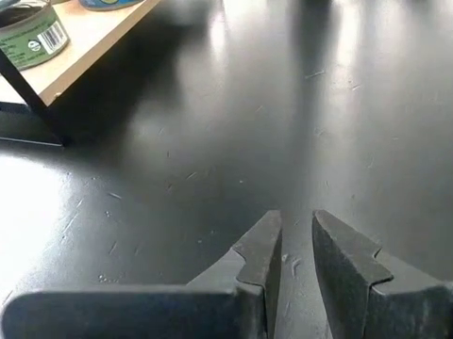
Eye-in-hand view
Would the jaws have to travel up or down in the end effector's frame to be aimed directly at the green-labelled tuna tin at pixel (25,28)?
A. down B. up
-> B
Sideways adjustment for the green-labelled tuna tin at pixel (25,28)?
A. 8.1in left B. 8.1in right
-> A
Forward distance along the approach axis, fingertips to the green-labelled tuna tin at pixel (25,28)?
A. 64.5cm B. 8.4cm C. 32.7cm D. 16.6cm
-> D
